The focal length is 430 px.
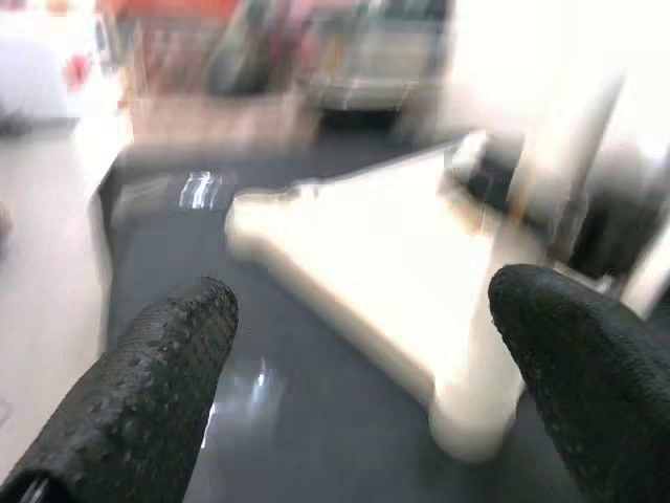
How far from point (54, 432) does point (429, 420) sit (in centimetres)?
31.0

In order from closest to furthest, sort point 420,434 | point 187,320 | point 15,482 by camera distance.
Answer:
point 15,482 → point 187,320 → point 420,434

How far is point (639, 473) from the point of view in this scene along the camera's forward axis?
60 millimetres

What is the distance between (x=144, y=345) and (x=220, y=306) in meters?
0.03

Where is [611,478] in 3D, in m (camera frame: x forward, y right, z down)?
(0.064, 0.042, 0.035)

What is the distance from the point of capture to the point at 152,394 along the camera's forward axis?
0.202ft

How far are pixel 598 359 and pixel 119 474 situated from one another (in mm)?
73

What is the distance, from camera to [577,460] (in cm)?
7.0

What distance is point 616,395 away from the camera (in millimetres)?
64

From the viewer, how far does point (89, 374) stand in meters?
0.06

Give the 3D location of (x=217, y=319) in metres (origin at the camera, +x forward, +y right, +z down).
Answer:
(0.087, -0.025, 0.014)

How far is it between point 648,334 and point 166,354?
77 millimetres

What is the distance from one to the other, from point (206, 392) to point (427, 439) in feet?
0.90

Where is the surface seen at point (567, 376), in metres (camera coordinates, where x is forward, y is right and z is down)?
(0.074, 0.040, 0.022)

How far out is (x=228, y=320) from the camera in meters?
0.10

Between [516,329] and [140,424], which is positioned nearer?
[140,424]

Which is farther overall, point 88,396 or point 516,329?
point 516,329

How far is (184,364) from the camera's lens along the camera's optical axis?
71mm

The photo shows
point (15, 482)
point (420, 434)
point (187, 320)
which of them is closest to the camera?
point (15, 482)

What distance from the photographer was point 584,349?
7.1cm

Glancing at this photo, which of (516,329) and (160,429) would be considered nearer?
(160,429)

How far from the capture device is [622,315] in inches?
2.82
